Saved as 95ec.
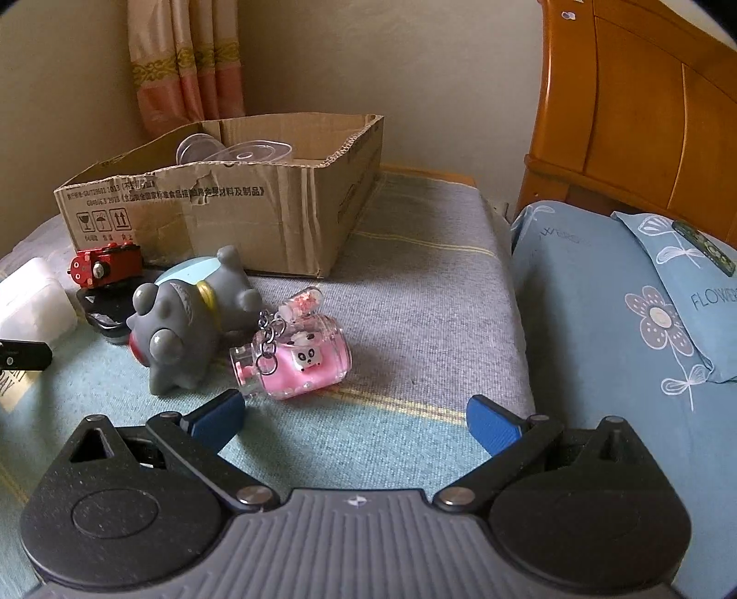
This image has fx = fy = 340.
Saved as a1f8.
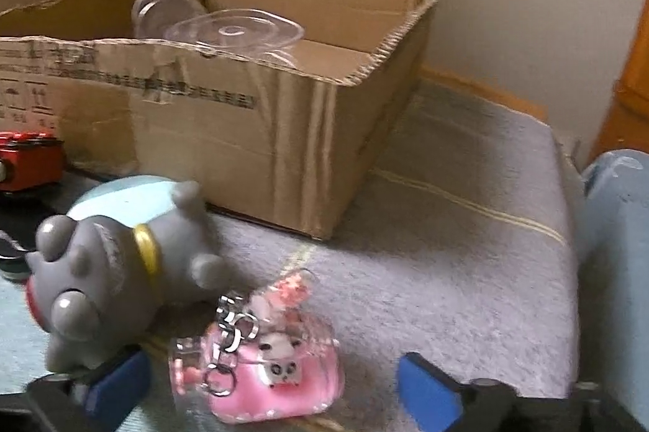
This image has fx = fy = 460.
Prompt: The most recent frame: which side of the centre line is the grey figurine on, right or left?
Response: Left.

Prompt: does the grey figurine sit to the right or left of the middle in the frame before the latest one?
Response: Left.

